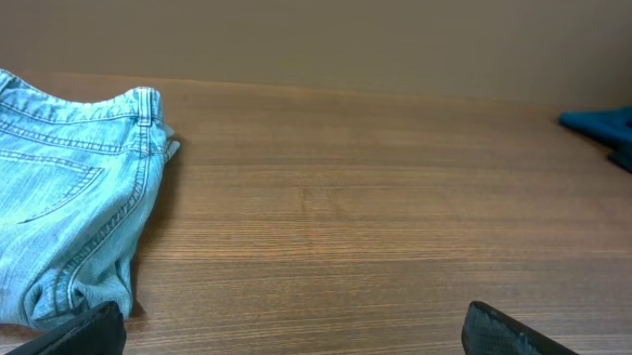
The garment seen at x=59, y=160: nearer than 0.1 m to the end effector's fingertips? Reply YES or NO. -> NO
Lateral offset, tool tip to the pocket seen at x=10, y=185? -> 0.234 m to the left
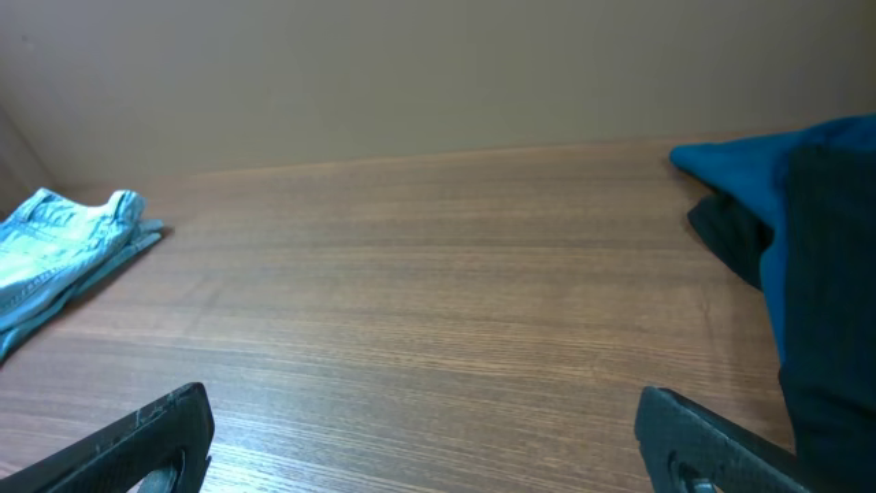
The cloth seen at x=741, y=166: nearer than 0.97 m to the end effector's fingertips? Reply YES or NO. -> YES
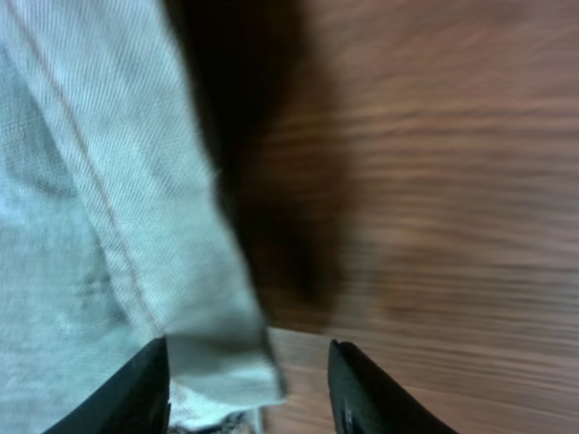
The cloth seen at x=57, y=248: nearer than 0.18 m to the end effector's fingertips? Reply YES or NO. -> YES
